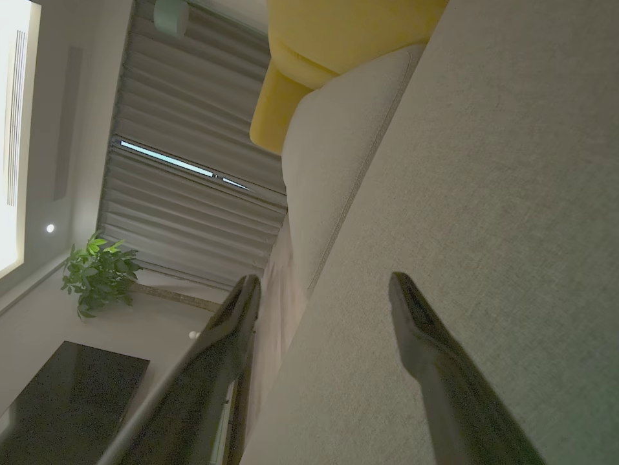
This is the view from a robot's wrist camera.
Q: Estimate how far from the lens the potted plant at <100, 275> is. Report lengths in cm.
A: 311.8 cm or so.
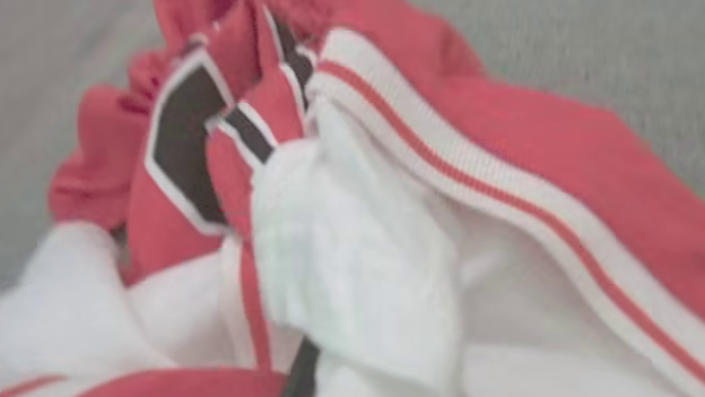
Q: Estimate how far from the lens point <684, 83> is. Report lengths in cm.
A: 18.6 cm or so.
